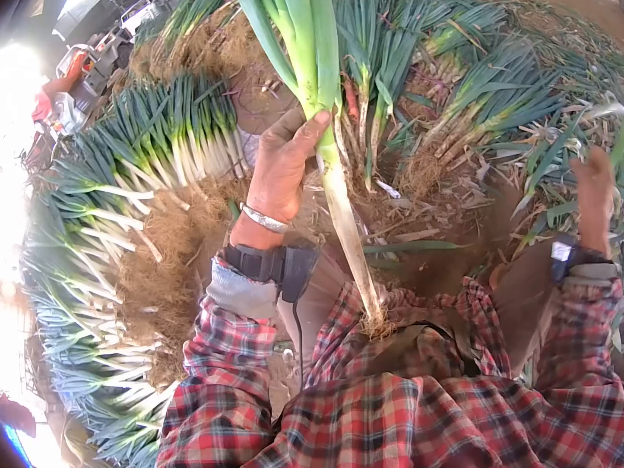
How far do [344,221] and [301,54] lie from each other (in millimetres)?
198

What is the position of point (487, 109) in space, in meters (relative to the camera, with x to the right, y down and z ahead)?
(0.677, -0.497, 0.795)

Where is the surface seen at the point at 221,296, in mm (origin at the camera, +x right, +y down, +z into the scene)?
(-97, 66, 265)

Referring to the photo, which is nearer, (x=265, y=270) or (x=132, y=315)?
(x=265, y=270)

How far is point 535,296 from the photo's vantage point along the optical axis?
0.326 metres

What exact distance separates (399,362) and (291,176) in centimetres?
27.4

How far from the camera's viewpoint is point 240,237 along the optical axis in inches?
10.44

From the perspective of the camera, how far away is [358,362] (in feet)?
1.134

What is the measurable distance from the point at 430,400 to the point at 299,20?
39.5cm

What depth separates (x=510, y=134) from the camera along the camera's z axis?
794 mm

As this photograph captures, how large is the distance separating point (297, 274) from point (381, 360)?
17.8cm

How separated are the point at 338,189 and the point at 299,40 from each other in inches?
6.72

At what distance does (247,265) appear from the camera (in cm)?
26.6

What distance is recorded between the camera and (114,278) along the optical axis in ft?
2.570

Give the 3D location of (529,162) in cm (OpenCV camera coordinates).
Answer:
(77.8, -25.9, 69.7)

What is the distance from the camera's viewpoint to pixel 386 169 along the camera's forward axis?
93.7cm

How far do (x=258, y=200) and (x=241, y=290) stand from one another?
0.302ft

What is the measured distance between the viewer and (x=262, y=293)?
0.884ft

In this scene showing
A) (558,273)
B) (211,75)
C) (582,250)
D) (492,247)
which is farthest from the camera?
(211,75)

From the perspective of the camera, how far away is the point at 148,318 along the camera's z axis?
32.26 inches

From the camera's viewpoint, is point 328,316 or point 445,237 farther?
point 445,237

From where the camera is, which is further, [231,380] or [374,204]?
[374,204]

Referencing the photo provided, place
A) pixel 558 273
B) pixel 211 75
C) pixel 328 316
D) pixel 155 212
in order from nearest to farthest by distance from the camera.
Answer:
1. pixel 558 273
2. pixel 328 316
3. pixel 155 212
4. pixel 211 75
